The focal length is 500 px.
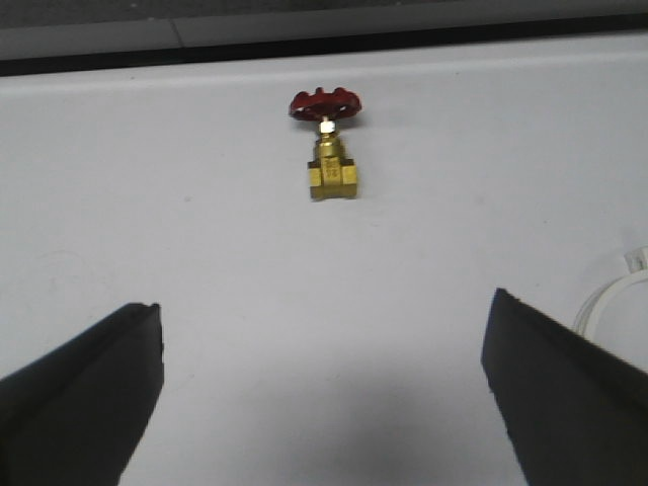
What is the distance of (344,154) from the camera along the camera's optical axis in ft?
1.233

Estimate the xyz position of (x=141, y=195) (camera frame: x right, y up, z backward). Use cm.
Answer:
(-13.5, 1.8, -36.7)

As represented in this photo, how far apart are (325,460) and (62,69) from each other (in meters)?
0.355

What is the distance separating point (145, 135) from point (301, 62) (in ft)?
0.445

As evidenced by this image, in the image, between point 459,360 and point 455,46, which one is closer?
point 459,360

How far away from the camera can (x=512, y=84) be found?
1.291ft

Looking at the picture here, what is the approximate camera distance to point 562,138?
0.378m

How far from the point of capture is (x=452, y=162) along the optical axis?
14.68 inches

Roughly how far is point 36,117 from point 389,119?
274mm

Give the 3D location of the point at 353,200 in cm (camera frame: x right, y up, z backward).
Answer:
(2.1, 1.4, -36.4)

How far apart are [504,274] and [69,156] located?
330 mm

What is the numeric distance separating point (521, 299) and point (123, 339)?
0.996 feet

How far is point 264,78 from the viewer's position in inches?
15.70

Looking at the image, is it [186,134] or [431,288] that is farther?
[186,134]

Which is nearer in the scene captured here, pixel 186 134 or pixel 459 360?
pixel 459 360

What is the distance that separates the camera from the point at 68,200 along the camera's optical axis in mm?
366

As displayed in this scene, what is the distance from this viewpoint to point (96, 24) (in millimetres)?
375

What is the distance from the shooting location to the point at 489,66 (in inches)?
15.71

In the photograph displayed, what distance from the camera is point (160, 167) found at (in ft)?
1.227

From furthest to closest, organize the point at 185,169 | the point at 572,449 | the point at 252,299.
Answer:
the point at 185,169 → the point at 252,299 → the point at 572,449

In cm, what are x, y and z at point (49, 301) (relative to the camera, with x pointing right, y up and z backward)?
(-18.8, -5.5, -34.1)

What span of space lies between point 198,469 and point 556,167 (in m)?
0.320

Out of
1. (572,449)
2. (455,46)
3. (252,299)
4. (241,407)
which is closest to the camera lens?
(572,449)
